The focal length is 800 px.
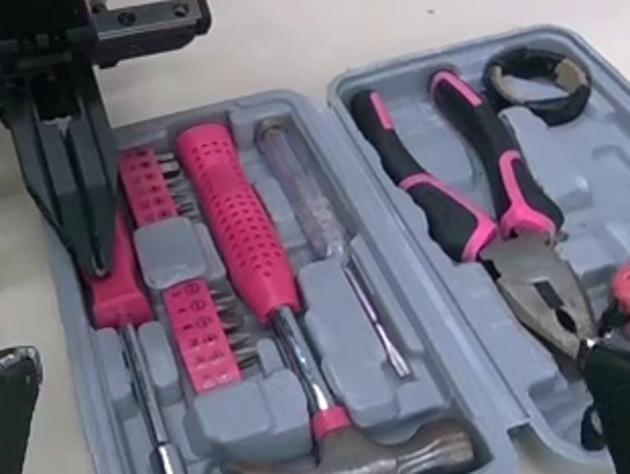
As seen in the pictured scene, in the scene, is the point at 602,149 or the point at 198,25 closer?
the point at 198,25

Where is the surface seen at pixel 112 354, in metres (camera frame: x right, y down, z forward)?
(-0.069, 0.040, 0.265)

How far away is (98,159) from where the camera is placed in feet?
0.921

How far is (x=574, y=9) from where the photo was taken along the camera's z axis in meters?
0.437

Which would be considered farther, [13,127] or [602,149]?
[602,149]

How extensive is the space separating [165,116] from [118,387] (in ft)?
0.429

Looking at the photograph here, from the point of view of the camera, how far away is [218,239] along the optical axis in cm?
30.1

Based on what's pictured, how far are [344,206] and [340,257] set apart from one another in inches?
0.96

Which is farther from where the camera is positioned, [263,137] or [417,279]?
[263,137]

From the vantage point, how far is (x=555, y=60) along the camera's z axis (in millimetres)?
380

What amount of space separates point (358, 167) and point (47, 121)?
4.78 inches

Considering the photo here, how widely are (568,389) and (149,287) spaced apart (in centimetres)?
14.5

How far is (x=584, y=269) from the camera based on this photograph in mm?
296

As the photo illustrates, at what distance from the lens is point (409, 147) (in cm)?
34.6

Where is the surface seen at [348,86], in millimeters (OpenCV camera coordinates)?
(14, -66, 363)

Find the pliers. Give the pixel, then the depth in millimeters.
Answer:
(533, 273), 291 millimeters

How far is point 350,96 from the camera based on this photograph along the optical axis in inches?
14.40

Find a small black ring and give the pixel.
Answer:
(535, 74)

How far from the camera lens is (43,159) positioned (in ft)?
0.915
